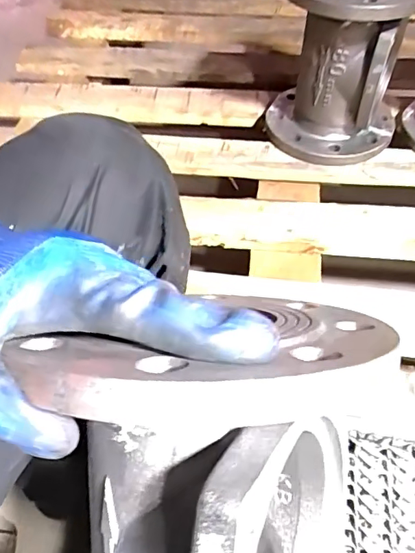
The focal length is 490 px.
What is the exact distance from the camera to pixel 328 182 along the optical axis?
73.9 centimetres

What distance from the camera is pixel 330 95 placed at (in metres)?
0.709

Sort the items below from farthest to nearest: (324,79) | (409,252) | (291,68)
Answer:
(291,68) → (324,79) → (409,252)

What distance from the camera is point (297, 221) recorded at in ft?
2.192

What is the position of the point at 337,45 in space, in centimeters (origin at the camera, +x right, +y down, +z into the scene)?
(16.8, -29.8, 66.1)

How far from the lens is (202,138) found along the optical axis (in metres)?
0.773

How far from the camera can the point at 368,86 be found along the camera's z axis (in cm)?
66.2

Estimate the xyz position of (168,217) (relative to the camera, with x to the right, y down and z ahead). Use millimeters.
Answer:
(-26, -40, 333)

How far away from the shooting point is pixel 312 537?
0.940ft

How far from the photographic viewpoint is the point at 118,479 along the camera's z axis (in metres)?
0.220

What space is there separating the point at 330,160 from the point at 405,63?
0.286m

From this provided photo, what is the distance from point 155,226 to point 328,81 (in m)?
0.473

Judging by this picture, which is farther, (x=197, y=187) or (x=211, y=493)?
(x=197, y=187)

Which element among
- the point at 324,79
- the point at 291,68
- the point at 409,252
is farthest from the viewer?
the point at 291,68

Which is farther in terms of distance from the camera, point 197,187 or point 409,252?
point 197,187

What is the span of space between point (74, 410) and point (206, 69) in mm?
879

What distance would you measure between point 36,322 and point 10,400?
3.2cm

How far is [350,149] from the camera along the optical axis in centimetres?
75.3

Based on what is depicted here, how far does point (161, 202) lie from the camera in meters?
0.324

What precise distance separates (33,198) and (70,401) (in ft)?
0.665

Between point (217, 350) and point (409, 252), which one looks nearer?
point (217, 350)

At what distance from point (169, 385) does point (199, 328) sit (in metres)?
0.026

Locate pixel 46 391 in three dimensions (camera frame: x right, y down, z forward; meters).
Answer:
(-0.058, 0.042, 0.175)
